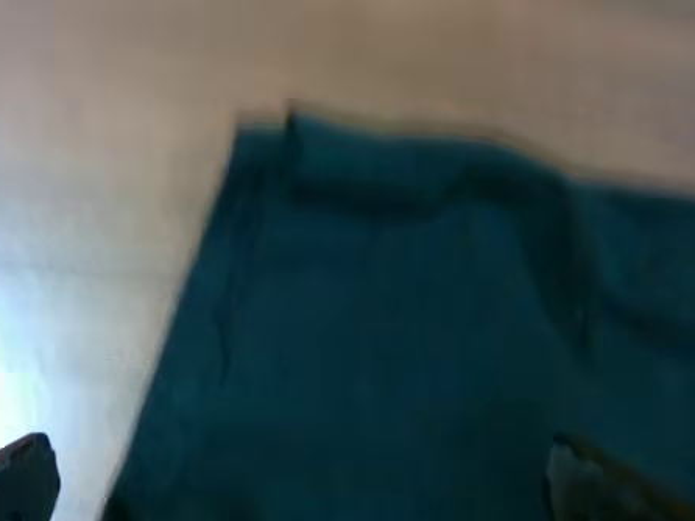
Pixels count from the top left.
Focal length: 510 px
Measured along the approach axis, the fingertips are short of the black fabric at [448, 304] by 14.4 centimetres.
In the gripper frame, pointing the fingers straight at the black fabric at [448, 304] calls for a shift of 6.9 centimetres to the right and 4.6 centimetres down.
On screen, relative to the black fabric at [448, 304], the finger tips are lower.
